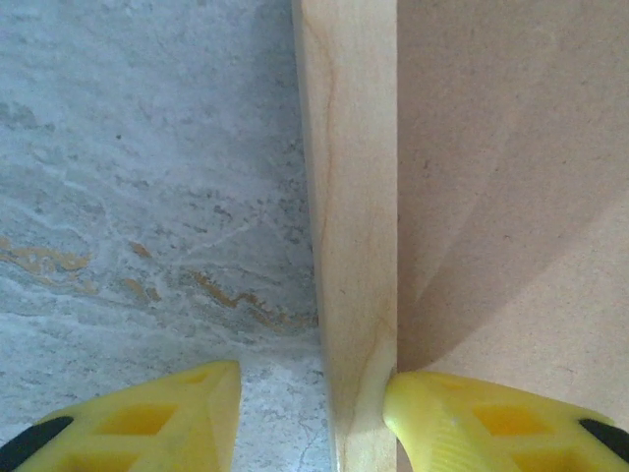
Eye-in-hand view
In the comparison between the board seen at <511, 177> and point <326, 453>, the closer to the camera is the board seen at <511, 177>.
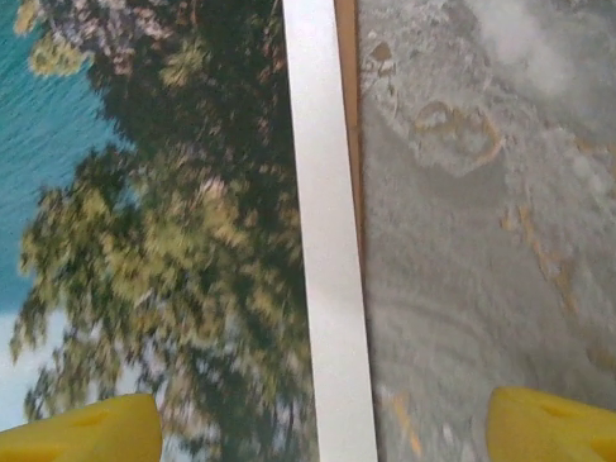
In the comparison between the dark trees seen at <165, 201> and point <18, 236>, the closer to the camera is the dark trees seen at <165, 201>.
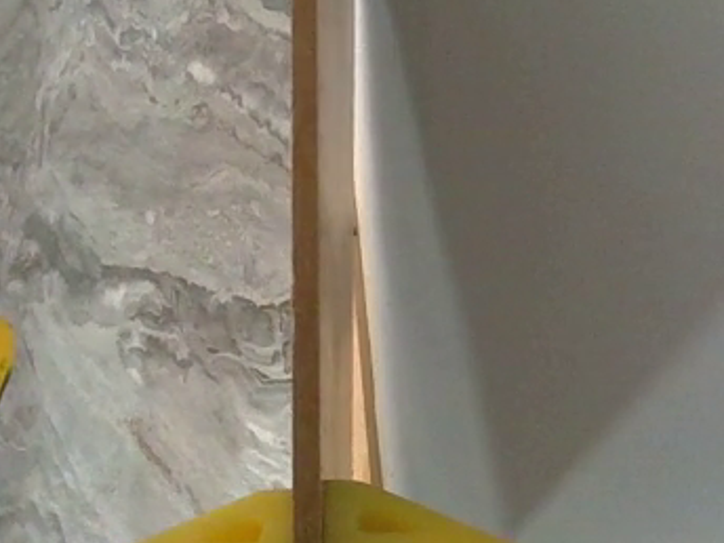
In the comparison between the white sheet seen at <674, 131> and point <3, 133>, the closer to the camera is the white sheet seen at <674, 131>.
